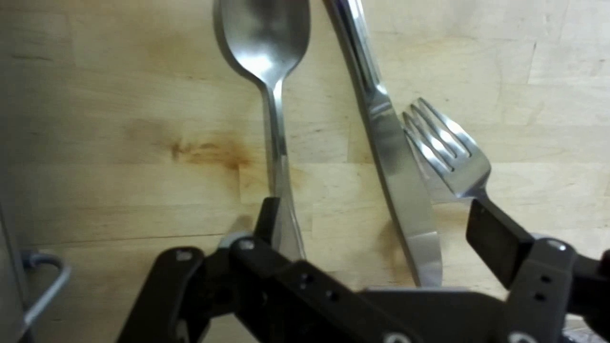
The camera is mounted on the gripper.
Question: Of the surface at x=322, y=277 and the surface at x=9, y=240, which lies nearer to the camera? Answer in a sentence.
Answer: Between the surface at x=322, y=277 and the surface at x=9, y=240, the one more in the foreground is the surface at x=322, y=277.

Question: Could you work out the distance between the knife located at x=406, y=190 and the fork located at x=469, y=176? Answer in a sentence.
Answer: The straight-line distance between the knife located at x=406, y=190 and the fork located at x=469, y=176 is 1.4 inches.

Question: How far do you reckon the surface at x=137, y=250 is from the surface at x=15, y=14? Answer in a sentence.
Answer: As the crow flies, the surface at x=137, y=250 to the surface at x=15, y=14 is 5.0 inches.

